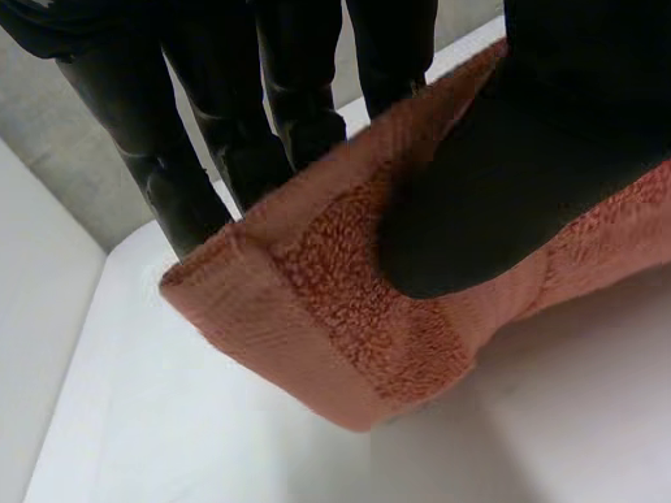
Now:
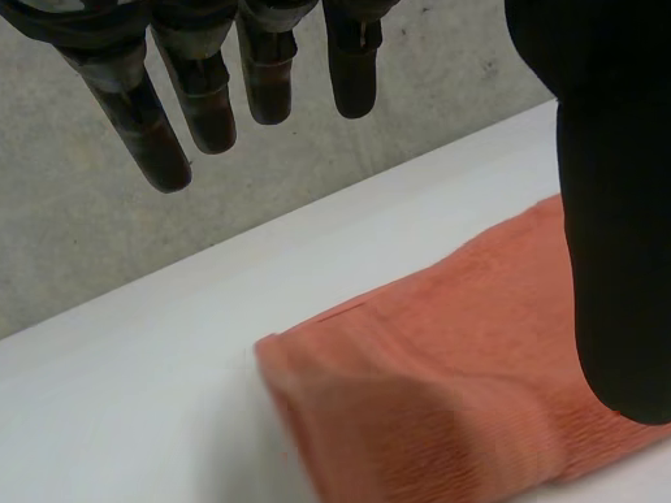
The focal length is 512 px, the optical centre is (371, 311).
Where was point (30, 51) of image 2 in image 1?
out of view
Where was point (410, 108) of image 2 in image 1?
out of view
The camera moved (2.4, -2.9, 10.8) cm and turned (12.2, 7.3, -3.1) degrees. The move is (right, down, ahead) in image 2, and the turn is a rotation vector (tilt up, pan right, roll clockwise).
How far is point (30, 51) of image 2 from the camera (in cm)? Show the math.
In image 1: out of view, so can't triangulate
Depth by eye ≈ 51.0 cm
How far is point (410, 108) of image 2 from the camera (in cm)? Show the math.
In image 1: out of view, so can't triangulate
Depth by eye ≈ 67.6 cm
